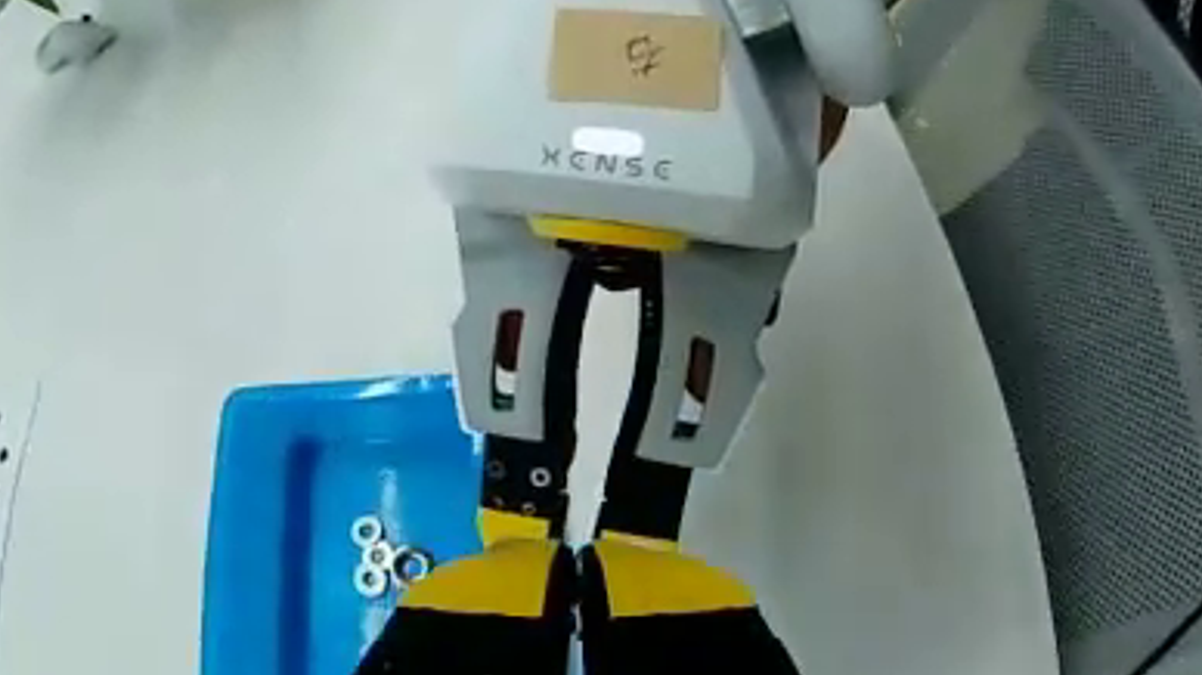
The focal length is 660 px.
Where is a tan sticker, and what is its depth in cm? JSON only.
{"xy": [658, 60], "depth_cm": 9.4}
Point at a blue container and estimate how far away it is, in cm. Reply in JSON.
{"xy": [314, 459], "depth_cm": 28.7}
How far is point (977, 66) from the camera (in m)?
0.356
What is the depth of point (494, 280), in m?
0.166
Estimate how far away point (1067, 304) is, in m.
0.283
